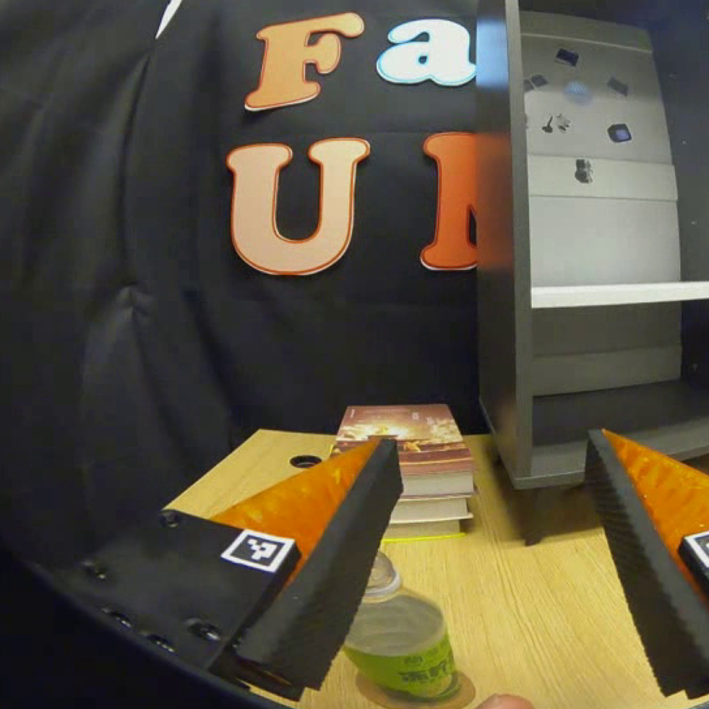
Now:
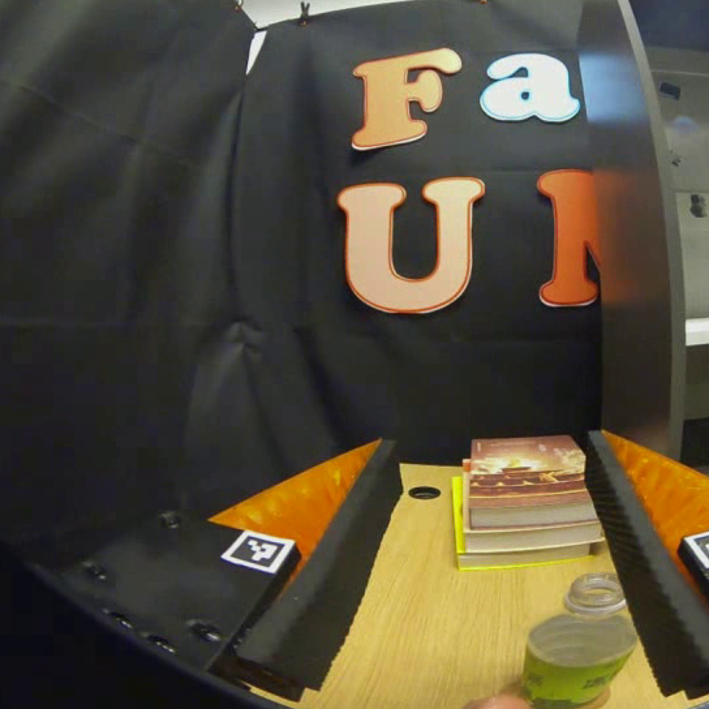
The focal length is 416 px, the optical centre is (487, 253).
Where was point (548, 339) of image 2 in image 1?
[425, 304]
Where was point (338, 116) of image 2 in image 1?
[236, 78]
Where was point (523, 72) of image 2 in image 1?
[424, 37]
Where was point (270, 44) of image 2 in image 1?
[184, 9]
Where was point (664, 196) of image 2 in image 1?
[514, 158]
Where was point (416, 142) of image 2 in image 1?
[308, 103]
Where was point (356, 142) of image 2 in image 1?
[249, 103]
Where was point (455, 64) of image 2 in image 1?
[357, 28]
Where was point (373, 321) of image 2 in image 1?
[257, 283]
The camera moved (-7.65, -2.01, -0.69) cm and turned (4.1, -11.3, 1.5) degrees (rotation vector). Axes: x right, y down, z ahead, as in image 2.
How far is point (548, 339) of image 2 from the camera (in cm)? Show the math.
In image 1: (425, 304)
Lens distortion: too large to triangulate
Depth ≈ 79.2 cm
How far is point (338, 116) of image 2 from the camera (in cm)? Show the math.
In image 1: (236, 78)
Lens distortion: too large to triangulate
Depth ≈ 90.5 cm
